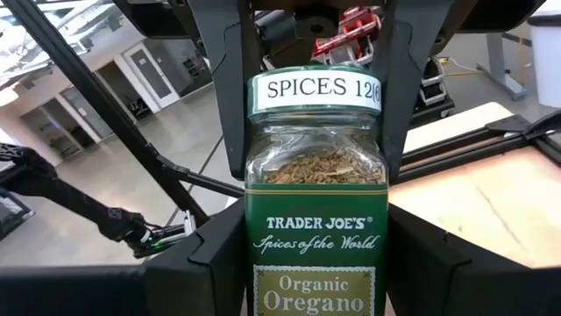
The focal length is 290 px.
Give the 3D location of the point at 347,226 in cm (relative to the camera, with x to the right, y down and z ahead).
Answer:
(1.8, 1.9, 7.9)

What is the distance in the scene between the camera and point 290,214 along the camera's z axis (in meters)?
0.080

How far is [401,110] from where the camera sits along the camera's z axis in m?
0.092

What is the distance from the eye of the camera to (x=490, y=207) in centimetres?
47.0

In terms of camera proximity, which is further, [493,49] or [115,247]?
[115,247]

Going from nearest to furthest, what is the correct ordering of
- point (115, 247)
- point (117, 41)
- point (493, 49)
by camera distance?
1. point (493, 49)
2. point (115, 247)
3. point (117, 41)

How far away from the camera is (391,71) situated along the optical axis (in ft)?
0.305

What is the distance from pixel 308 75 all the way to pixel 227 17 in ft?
0.137

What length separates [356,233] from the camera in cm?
7.9

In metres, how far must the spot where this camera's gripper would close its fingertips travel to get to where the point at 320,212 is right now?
0.030

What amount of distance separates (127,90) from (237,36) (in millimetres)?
5759

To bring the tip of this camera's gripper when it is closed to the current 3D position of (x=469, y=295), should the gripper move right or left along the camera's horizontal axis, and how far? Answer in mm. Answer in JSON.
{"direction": "right", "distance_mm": 25}

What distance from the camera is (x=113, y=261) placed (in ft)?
8.114

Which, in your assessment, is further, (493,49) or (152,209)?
(152,209)

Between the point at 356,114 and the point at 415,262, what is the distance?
0.042 m

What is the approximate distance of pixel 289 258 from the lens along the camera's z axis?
79mm

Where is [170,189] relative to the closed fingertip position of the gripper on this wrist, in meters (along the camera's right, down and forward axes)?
(-0.265, 0.048, 0.539)

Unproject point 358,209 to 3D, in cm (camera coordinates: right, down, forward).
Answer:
(2.1, 1.4, 7.9)

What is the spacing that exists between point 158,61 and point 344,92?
5727 mm

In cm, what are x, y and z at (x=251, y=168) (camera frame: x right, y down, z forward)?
(-0.9, 0.2, 8.6)

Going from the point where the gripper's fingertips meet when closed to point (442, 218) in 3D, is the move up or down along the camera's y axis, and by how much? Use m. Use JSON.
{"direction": "down", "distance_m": 0.084}

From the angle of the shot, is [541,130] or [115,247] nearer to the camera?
[541,130]

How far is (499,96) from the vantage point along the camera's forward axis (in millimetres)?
2039

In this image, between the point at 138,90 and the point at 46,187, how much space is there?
4.960 metres

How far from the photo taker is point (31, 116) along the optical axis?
4.540m

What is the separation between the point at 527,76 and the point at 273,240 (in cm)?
273.9

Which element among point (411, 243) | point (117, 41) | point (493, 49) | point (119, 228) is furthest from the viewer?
point (117, 41)
